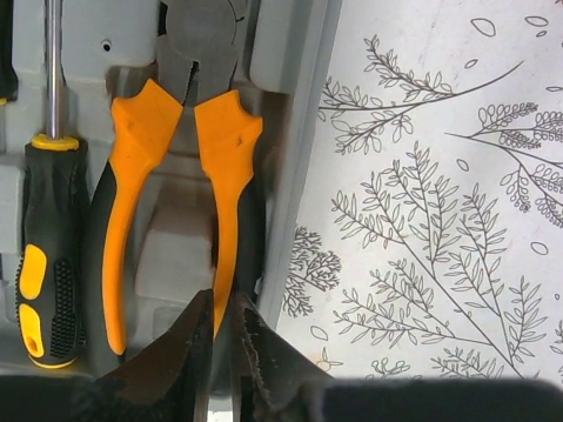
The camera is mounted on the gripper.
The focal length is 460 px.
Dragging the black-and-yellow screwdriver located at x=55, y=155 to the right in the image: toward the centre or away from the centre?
toward the centre
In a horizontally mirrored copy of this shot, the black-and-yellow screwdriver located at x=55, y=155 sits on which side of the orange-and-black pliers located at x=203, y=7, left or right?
right
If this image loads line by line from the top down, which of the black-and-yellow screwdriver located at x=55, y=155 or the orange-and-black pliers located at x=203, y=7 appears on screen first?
the orange-and-black pliers
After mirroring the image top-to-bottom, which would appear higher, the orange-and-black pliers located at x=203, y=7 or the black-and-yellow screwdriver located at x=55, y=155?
the black-and-yellow screwdriver
